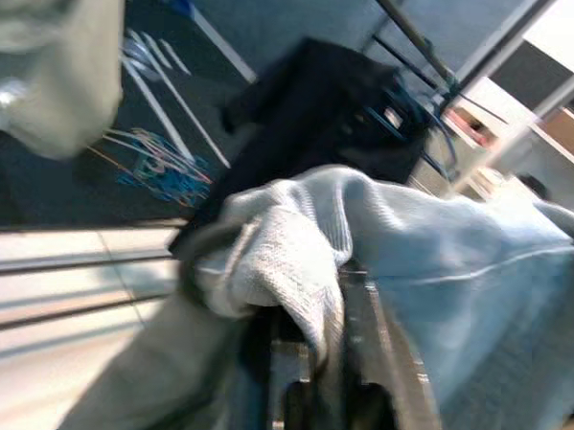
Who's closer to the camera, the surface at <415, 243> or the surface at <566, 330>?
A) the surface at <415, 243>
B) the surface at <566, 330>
A)
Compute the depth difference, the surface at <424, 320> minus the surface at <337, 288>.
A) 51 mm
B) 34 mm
B)
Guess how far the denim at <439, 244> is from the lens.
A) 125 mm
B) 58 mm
A)
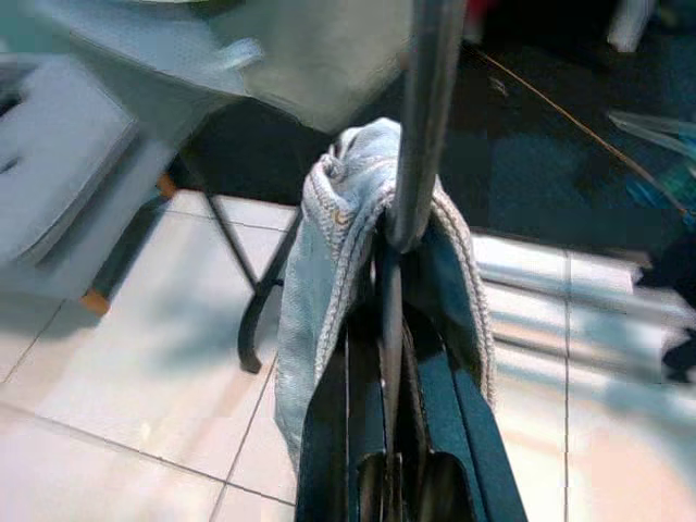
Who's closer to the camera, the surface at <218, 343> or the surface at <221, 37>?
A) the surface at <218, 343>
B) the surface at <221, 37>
B)
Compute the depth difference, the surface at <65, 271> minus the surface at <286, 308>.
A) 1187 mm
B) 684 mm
B)
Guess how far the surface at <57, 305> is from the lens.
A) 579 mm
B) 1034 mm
B)
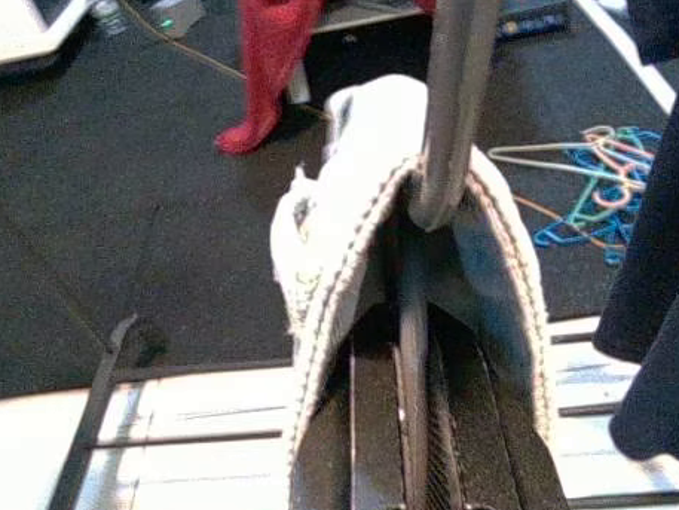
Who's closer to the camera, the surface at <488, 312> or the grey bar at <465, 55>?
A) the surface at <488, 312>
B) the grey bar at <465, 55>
B)
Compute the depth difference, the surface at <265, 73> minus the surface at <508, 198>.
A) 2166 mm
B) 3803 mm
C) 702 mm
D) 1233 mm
D)
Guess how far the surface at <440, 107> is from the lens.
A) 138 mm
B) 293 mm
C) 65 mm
C)
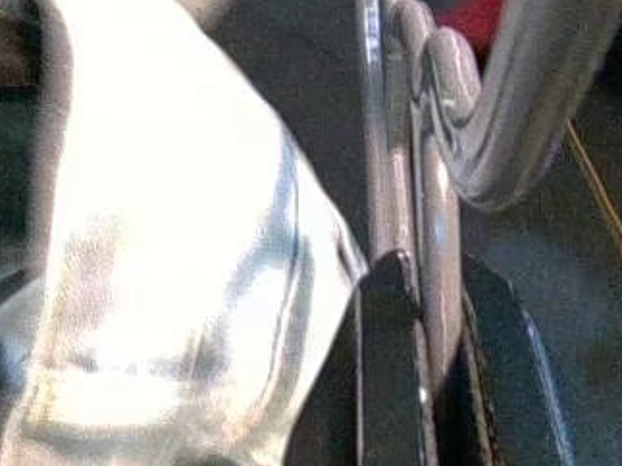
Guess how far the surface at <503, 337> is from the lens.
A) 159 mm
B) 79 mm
B)
